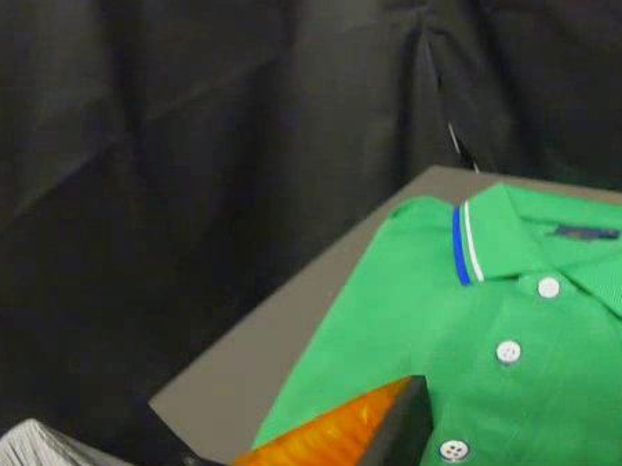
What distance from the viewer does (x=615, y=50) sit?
58.9 cm

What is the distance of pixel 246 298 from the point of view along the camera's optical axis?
0.85 meters

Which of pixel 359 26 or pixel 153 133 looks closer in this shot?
pixel 153 133

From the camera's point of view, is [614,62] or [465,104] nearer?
[614,62]

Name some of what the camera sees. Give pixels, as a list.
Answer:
- green polo shirt (548, 462)

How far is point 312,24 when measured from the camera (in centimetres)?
77.4

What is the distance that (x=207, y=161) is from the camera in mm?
750

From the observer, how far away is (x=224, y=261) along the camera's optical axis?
0.81 metres

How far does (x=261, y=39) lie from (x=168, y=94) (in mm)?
199

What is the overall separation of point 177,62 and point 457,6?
57.8 cm

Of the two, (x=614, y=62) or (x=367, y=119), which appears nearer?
(x=614, y=62)

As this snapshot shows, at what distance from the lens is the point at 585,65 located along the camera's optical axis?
0.66 meters

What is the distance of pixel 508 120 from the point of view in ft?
2.92

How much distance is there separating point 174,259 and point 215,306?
0.425 feet

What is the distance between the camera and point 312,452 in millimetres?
112

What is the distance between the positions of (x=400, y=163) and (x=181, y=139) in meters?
0.47

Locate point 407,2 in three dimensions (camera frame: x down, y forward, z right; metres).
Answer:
(-0.563, 0.846, 0.157)

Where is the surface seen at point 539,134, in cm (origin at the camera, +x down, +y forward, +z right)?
(-24.4, 84.3, 47.2)
